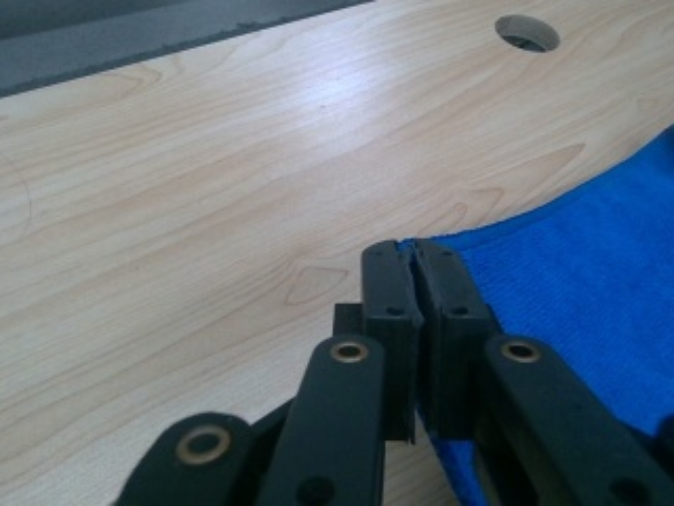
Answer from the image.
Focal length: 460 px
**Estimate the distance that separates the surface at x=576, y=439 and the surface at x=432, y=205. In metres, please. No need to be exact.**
approximately 0.18 m

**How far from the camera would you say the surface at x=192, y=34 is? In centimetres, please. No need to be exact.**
approximately 131 cm

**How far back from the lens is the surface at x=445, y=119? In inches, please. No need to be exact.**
approximately 11 in

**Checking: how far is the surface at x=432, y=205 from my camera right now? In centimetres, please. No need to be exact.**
approximately 23 cm

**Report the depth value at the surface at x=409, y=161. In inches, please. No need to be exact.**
approximately 10 in

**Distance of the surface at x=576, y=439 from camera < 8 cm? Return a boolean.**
true

